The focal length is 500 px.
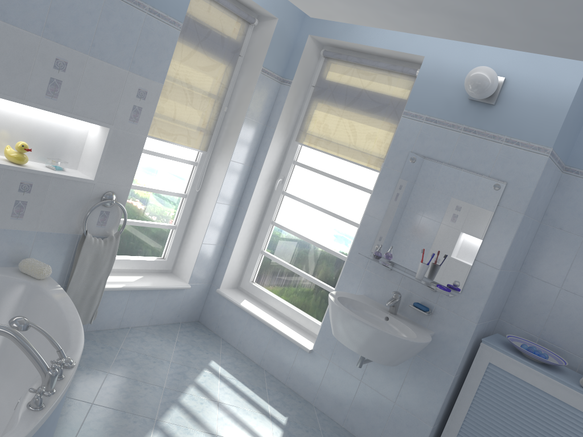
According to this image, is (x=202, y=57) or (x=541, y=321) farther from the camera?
(x=202, y=57)

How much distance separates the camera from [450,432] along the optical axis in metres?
2.97

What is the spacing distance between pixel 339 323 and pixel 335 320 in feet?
0.15

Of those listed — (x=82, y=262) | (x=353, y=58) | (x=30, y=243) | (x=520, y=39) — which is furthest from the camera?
(x=353, y=58)

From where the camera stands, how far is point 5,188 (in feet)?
8.49

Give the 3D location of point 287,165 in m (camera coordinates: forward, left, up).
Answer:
(3.98, 0.03, 0.42)

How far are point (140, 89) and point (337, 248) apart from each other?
5.62ft

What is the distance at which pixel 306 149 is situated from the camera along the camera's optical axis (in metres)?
3.91

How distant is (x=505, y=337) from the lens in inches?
124

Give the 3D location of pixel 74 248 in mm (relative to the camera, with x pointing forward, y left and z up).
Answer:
(3011, 1295, -178)

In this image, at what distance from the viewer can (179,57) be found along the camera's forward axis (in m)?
3.29

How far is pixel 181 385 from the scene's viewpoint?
307 centimetres

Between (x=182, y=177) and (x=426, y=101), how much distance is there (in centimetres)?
179

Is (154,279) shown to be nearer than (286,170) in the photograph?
Yes

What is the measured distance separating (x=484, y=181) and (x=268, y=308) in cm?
191

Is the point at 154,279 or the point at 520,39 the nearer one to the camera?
the point at 520,39

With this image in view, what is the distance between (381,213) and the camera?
3.26 m

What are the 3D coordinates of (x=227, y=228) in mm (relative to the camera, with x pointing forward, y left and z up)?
(3975, 504, -78)

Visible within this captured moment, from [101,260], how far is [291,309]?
144 cm

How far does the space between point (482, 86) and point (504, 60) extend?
293mm

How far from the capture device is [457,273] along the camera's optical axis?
116 inches

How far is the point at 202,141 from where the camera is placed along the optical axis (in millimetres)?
3690

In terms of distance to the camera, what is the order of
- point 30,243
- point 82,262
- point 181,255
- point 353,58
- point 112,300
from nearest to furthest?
point 30,243, point 82,262, point 112,300, point 353,58, point 181,255
